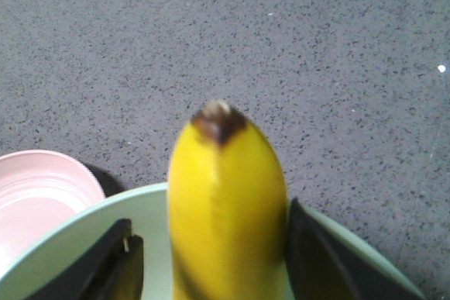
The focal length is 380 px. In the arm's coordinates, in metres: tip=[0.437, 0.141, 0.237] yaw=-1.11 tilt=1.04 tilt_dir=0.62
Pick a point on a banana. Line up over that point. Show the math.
Banana: pixel (226, 218)
Spot straight below the gripper: (214, 243)
Offset right in the picture ≈ 0.007 m
Offset up in the picture ≈ 0.002 m
Picture right, in the arm's axes = (cos(yaw), sin(yaw)) = (cos(-1.11), sin(-1.11)) = (0.445, -0.896)
Picture up, in the arm's axes = (-sin(yaw), cos(yaw)) = (0.896, 0.445)
Move = offset right × picture right + offset up × picture up = 0.007 × (0.445, -0.896) + 0.002 × (0.896, 0.445) = (0.005, -0.005) m
Goal = tip + move = (0.437, 0.141) + (0.005, -0.005) = (0.442, 0.136) m
Distance to move = √(0.005² + (-0.005)²) = 0.007 m
Lined up to begin with (within 0.02 m)? 0.007 < 0.02, so yes
